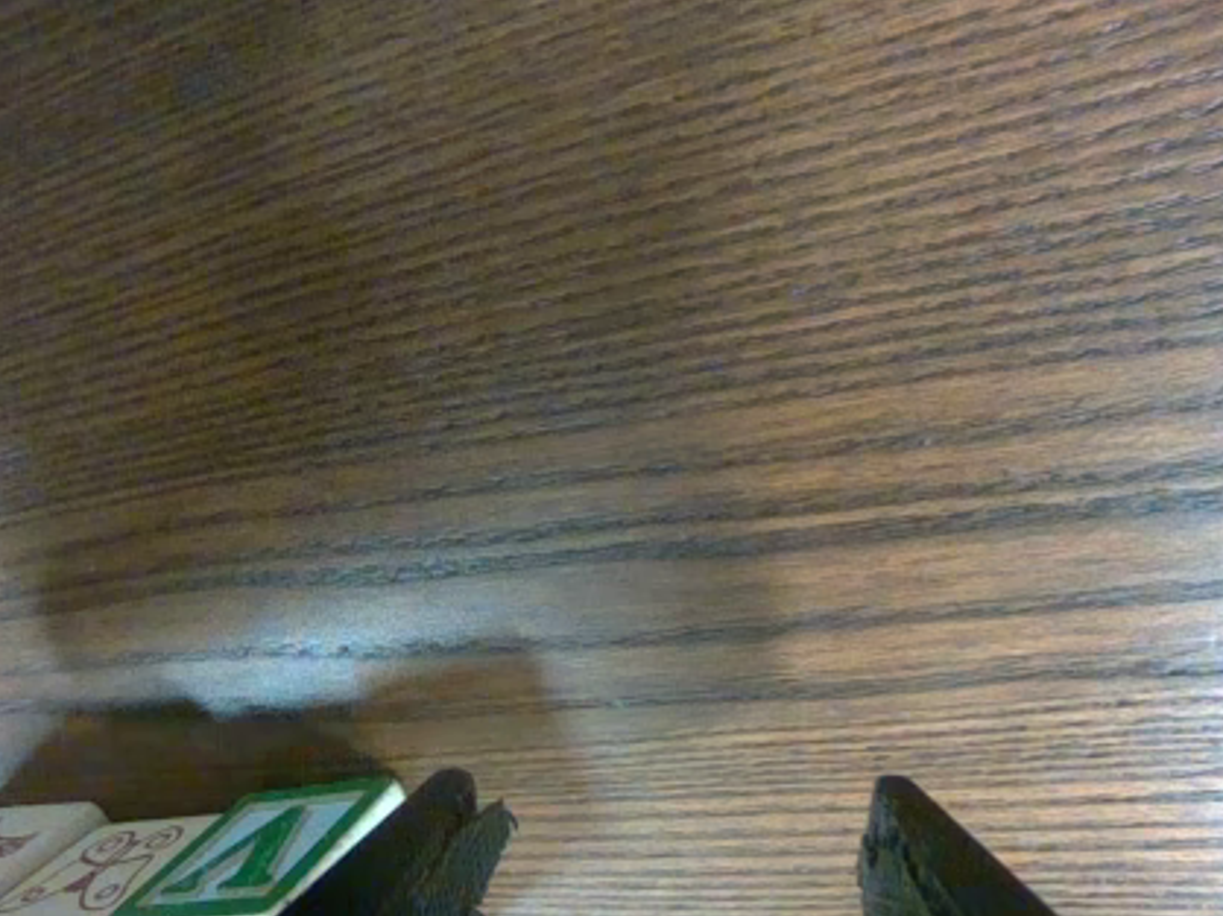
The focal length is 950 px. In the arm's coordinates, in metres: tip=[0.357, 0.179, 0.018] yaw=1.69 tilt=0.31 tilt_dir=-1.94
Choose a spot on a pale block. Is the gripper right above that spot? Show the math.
Pale block: pixel (276, 841)
Where the gripper would land: (726, 692)
Offset right in the image ≈ -0.059 m
Offset up in the image ≈ -0.025 m
Image right, in the arm's axes = (cos(yaw), sin(yaw)) = (cos(1.69), sin(1.69)) = (-0.119, 0.993)
Image up, in the arm's axes = (-sin(yaw), cos(yaw)) = (-0.993, -0.119)
Move = offset right × image right + offset up × image up = -0.059 × (-0.119, 0.993) + (-0.025) × (-0.993, -0.119) = (0.032, -0.056) m
Goal = tip + move = (0.357, 0.179) + (0.032, -0.056) = (0.389, 0.123) m
Distance to move = √(0.032² + (-0.056)²) = 0.064 m
Lined up (within 0.02 m)? 0.064 ≥ 0.02, so no
